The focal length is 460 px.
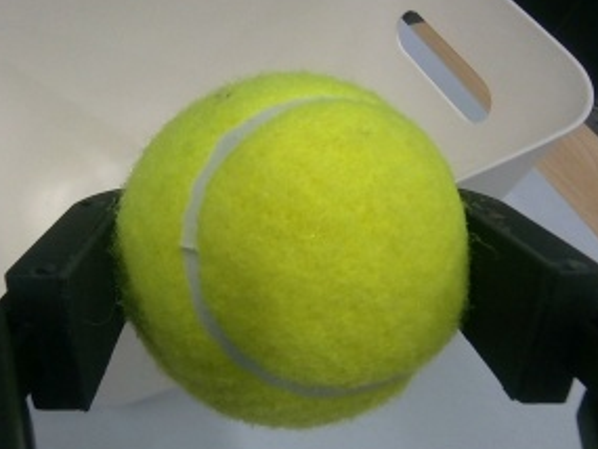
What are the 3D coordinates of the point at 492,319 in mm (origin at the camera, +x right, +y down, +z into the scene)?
(36, 18, 90)

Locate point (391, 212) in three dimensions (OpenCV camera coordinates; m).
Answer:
(0.015, -0.002, 0.075)

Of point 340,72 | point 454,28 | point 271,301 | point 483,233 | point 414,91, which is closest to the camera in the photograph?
point 271,301

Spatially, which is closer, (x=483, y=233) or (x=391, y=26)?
(x=483, y=233)

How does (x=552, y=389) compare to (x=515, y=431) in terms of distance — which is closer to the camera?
(x=552, y=389)

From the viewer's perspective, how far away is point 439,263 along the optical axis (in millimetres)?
82

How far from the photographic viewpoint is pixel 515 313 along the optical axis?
83 mm

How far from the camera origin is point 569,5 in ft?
4.431

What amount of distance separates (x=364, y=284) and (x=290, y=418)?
27 mm

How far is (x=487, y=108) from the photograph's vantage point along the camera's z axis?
1.403 ft

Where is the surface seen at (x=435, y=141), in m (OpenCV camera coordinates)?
(0.083, -0.051, 0.291)

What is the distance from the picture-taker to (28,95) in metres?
0.244

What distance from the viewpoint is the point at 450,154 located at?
282mm

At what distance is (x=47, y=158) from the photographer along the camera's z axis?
0.273 m

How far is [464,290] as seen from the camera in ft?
0.297

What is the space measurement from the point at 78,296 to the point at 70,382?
0.015 metres

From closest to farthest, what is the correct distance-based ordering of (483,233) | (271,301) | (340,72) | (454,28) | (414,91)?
(271,301) → (483,233) → (454,28) → (414,91) → (340,72)

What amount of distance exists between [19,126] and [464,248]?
255mm

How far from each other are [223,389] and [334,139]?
0.151 feet

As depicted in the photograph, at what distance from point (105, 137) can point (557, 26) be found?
149.2cm

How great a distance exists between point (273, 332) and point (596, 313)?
52mm

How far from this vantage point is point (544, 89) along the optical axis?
0.223 m

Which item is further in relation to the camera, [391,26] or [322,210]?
[391,26]
